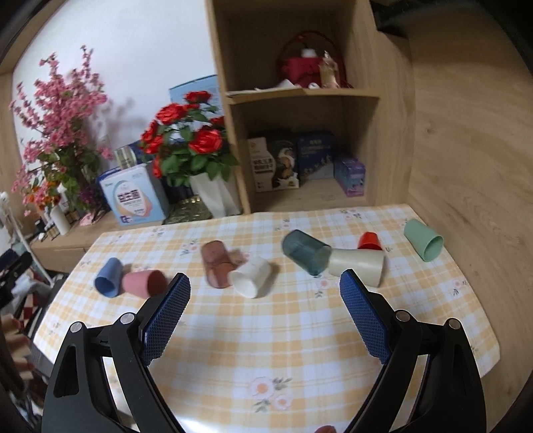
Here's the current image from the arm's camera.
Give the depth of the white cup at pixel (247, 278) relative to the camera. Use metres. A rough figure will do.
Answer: I'd estimate 0.36 metres.
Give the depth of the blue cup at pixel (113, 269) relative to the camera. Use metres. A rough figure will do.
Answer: I'd estimate 0.43 metres.
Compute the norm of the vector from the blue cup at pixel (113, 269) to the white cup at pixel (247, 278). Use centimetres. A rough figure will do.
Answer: Roughly 37 centimetres in a straight line.
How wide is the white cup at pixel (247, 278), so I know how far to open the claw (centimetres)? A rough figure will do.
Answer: My estimate is 6 centimetres.
